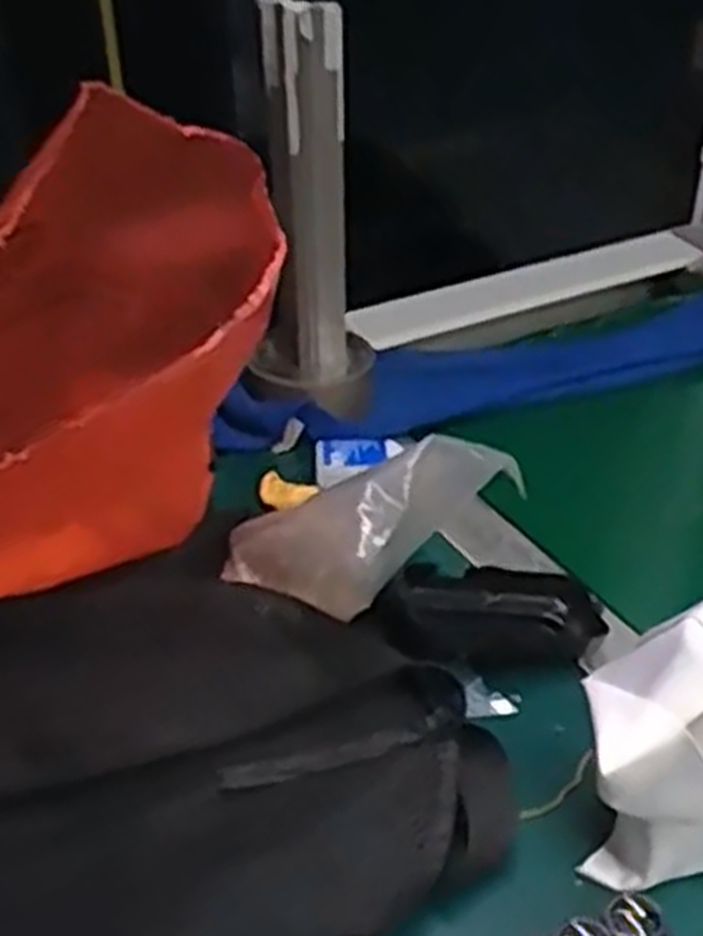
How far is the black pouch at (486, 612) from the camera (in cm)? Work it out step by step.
Endpoints: (364, 616), (606, 627)
Real size ≈ 13.1 cm
Apparent size = √((606 - 364)² + (627 - 616)²) = 242 px
Focal length ≈ 1100 px
Depth = focal length × real size / apparent size = 1100 × 13.1 / 242 = 59.5 cm
